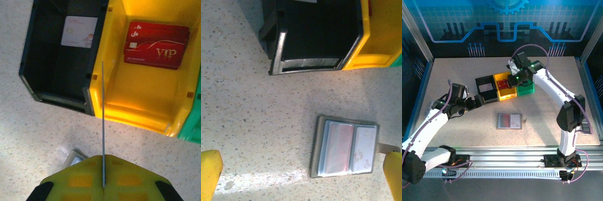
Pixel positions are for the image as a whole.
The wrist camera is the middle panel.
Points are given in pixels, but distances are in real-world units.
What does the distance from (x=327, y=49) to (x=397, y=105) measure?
0.25m

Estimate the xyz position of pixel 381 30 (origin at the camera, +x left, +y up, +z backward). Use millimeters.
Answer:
(-153, 135, -311)

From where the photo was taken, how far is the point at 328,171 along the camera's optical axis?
27.8cm

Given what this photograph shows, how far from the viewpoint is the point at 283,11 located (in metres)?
0.16

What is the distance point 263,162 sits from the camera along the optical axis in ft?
0.77

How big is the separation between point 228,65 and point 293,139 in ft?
0.47

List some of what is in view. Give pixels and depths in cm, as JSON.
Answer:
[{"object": "card holder", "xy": [345, 151], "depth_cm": 29.6}, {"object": "whitish card", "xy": [362, 147], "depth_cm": 31.7}, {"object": "desk", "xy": [229, 105], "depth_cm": 21.3}, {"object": "reddish card", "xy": [337, 146], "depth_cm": 28.6}]

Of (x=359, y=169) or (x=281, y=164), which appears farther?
(x=359, y=169)

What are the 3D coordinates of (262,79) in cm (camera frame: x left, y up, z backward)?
(5.5, 3.0, -23.3)

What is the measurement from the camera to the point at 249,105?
22.5 centimetres

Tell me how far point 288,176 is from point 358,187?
0.17 m

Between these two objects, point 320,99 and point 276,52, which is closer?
point 276,52

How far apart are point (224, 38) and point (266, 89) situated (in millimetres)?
86

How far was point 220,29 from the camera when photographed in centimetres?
20.5

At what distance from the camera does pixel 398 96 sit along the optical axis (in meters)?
0.39

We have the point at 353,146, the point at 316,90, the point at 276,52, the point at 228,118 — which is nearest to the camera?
the point at 276,52

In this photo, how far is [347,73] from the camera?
308 millimetres

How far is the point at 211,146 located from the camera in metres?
0.20
